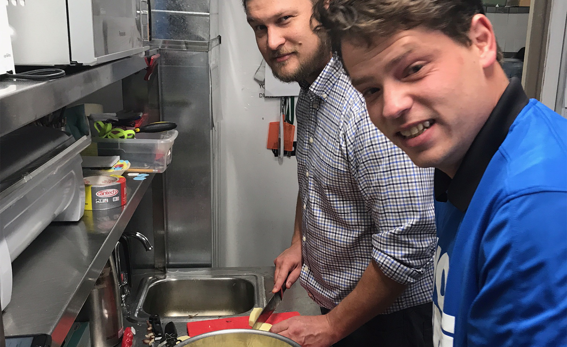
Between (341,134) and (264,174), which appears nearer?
(341,134)

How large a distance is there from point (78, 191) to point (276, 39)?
72cm

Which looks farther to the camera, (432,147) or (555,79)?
(555,79)

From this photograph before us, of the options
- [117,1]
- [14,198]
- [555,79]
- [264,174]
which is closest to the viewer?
[14,198]

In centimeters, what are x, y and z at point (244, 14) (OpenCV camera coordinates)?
(-21, -84, 241)

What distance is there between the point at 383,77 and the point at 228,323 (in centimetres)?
124

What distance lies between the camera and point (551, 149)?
523 millimetres

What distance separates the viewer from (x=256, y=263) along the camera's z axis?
2.79 m

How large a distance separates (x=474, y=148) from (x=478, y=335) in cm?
24

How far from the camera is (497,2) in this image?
222cm

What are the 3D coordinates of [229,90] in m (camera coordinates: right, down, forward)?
(-0.29, -0.45, 2.49)

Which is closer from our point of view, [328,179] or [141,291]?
[328,179]

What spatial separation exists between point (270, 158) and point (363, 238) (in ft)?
4.68

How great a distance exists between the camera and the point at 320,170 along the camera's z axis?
1.25 metres

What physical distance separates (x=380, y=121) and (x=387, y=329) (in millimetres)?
840

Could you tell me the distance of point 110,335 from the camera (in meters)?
1.46

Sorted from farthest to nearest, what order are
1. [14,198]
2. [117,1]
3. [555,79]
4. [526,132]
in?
[555,79] → [117,1] → [14,198] → [526,132]

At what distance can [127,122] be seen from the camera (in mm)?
1720

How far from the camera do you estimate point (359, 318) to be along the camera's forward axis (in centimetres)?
117

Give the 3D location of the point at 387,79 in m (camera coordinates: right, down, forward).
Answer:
(0.14, -0.13, 0.63)

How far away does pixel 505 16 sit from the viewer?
2230mm

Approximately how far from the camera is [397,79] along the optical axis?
0.62 metres

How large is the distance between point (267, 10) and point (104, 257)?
85 centimetres
